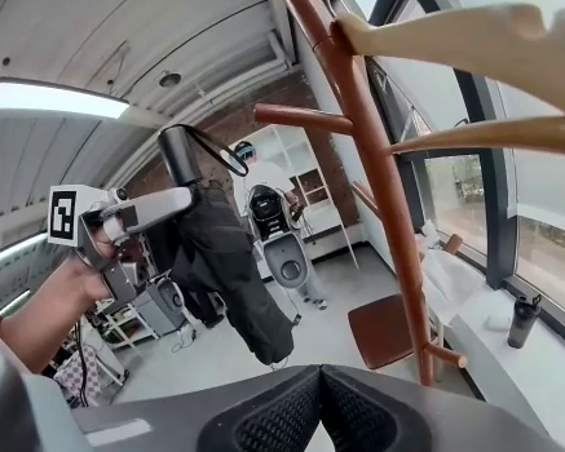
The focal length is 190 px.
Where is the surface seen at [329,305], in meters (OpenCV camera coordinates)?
(0.431, 0.754, 1.716)

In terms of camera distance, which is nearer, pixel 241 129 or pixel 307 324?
pixel 307 324

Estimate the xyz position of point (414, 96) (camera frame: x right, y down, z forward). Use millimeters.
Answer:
(885, -998, 1136)

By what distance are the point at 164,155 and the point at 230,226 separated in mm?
108

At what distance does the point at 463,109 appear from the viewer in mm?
740

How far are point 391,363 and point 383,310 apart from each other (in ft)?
1.032

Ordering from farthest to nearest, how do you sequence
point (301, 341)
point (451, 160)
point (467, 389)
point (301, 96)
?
1. point (301, 96)
2. point (301, 341)
3. point (451, 160)
4. point (467, 389)

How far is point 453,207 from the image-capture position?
3.692ft

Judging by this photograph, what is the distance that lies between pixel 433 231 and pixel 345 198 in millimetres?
1421

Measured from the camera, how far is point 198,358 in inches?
72.22

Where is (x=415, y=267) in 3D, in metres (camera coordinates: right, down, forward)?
(0.160, 0.046, 0.198)

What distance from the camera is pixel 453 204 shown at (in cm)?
111.9

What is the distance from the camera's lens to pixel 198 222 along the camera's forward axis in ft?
0.669

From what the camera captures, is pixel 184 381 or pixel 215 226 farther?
pixel 184 381

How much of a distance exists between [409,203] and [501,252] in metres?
0.947

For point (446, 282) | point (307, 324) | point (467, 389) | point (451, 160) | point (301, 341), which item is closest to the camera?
point (446, 282)

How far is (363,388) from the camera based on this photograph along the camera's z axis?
0.061 metres

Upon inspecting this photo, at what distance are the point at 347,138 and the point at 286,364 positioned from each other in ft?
6.410

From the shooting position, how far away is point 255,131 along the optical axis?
2.558 metres

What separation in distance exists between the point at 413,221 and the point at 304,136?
1565 millimetres

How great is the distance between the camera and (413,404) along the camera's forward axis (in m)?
0.042

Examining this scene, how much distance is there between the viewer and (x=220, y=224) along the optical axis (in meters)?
0.212

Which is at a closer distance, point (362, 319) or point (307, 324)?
point (362, 319)
